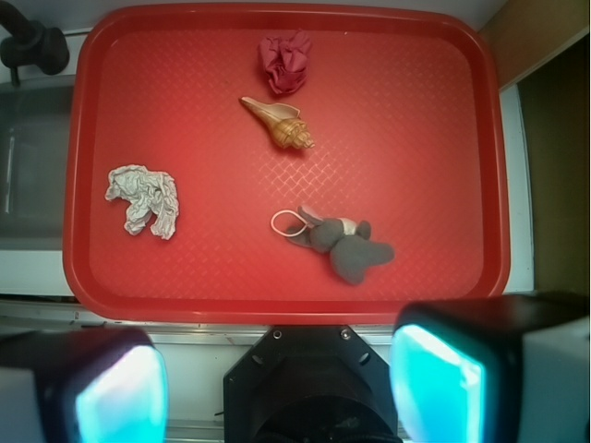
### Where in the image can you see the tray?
(461,185)

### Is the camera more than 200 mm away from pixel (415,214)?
yes

